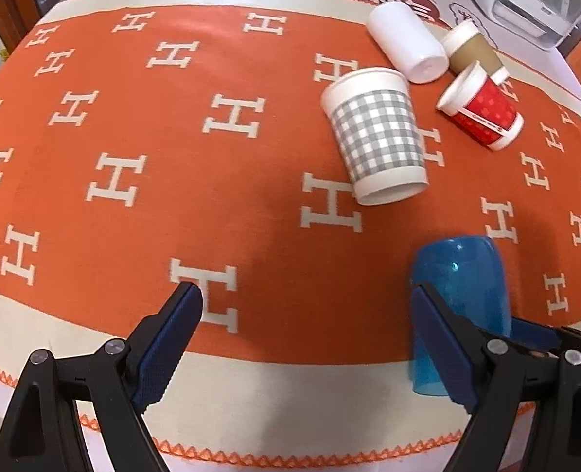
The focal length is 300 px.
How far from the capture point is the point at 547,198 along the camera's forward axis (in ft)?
1.004

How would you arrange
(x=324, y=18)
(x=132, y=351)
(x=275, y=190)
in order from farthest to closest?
(x=324, y=18)
(x=275, y=190)
(x=132, y=351)

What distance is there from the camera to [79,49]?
11.28 inches

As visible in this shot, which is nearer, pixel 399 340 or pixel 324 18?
pixel 399 340

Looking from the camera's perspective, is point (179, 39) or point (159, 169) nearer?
point (159, 169)

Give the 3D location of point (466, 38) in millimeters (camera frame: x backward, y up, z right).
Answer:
(-288, 264, 239)

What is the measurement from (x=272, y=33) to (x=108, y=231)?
0.312m

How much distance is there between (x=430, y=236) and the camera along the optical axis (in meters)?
0.264

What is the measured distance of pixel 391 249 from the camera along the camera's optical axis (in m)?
0.255

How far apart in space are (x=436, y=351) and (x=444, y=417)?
193 mm

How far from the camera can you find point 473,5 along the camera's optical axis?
49.8cm

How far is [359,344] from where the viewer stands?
22.6 cm

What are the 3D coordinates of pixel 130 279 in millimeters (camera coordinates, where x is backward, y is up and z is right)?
(-219, -38, -131)

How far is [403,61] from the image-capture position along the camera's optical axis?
0.299 m

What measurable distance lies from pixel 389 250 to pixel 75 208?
0.960 ft

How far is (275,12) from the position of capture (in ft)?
1.140

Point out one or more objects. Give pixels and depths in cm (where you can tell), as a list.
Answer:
- blue cup (462, 308)
- white cup (406, 41): 28.9 cm
- grey-checked paper cup (377, 136): 21.5 cm
- red paper cup (481, 107): 26.1 cm
- brown paper cup (469, 48): 29.3 cm

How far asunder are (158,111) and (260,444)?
0.320m
